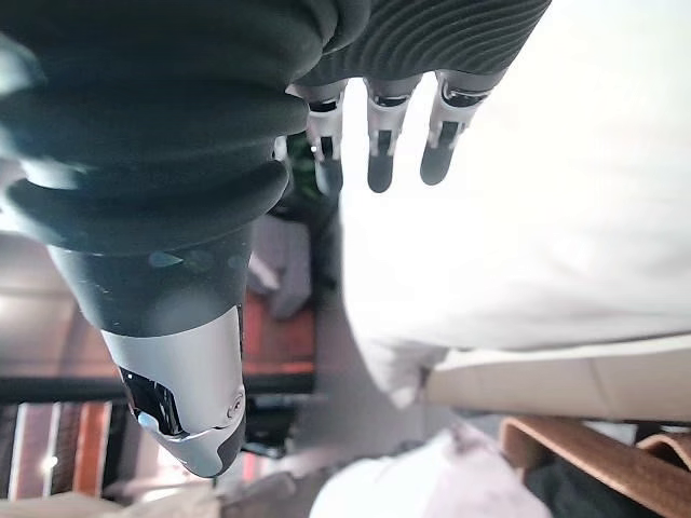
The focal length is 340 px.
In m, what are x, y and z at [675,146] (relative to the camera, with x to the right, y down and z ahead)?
(0.261, -0.098, 0.253)

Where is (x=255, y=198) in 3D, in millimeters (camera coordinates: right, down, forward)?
(-14, -15, 64)

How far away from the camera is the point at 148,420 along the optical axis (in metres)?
0.077

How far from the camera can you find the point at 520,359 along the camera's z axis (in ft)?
1.791

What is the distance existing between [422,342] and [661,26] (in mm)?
518

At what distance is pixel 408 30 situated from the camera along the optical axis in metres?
0.085

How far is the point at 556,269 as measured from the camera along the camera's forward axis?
1.184 ft

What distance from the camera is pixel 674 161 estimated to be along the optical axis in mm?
256

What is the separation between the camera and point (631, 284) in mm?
319

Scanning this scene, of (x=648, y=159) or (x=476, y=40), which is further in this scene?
(x=648, y=159)

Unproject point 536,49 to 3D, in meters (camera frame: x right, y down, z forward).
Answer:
(0.207, -0.227, 0.342)

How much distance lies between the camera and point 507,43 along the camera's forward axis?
0.301 ft

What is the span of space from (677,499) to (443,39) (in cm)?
53.9

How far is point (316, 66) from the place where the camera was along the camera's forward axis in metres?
0.098

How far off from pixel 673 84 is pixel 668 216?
0.099 m

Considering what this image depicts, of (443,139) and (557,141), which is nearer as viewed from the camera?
(443,139)

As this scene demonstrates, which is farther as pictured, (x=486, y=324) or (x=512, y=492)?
(x=486, y=324)

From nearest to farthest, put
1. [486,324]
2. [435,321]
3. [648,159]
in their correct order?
1. [648,159]
2. [486,324]
3. [435,321]

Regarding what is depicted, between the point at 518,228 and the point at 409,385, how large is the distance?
65.7 centimetres

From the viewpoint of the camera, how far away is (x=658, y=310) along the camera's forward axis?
32.0 cm

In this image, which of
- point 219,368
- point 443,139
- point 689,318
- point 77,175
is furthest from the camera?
point 689,318

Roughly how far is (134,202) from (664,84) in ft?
1.207

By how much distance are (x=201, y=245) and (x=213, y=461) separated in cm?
5.9
